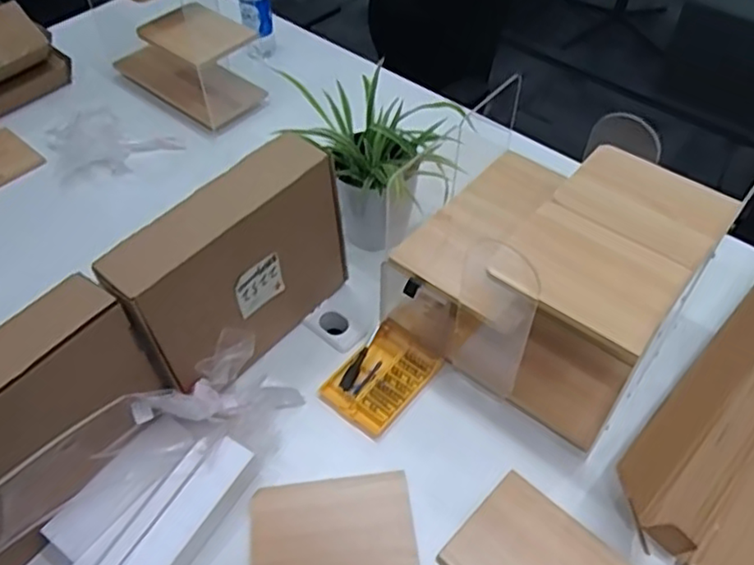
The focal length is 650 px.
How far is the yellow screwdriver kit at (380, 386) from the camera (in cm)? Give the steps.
Edges: (413, 340), (344, 418)
Actual size ~ 15.3 cm
Size in the image = sqrt((413 - 344)**2 + (418 - 340)**2) = 104 px
Distance = focal length * actual size / size in the image = 650 * 15.3 / 104 = 95.6 cm
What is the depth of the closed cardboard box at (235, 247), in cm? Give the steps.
Edges: (135, 327), (337, 189)
Actual size ~ 34.0 cm
Size in the image = sqrt((337 - 135)**2 + (327 - 189)**2) = 245 px
Distance = focal length * actual size / size in the image = 650 * 34.0 / 245 = 90.2 cm
